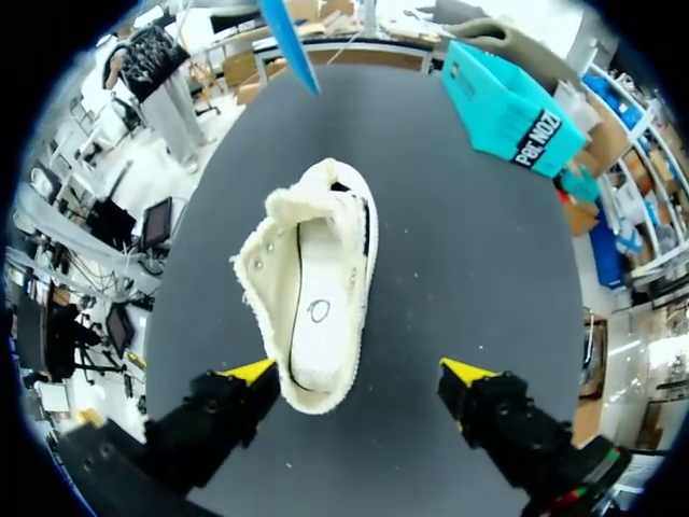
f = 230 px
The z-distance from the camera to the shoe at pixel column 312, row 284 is 222 millimeters.
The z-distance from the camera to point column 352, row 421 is 202 millimeters.
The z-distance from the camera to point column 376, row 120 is 339 millimeters.
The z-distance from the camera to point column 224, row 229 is 265 millimeters.
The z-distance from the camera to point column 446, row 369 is 98 millimeters.
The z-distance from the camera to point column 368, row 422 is 202 millimeters.
